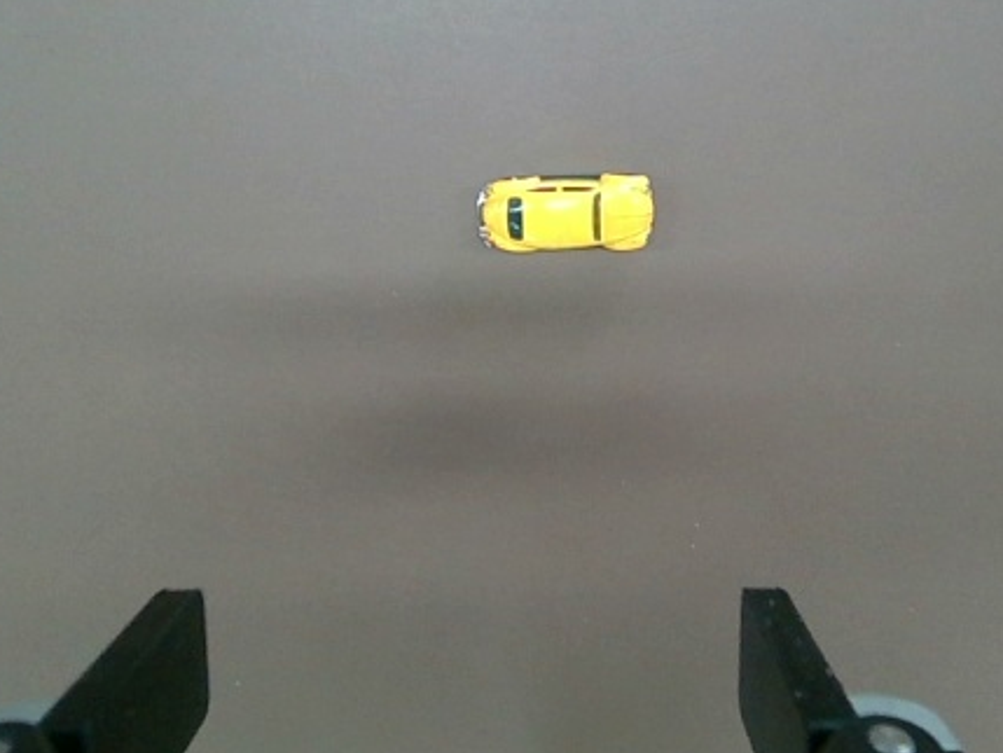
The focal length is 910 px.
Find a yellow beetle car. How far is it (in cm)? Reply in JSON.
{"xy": [602, 209], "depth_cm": 55.5}
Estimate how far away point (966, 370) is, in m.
0.610
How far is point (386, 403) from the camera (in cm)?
60.2
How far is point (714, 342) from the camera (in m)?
0.601
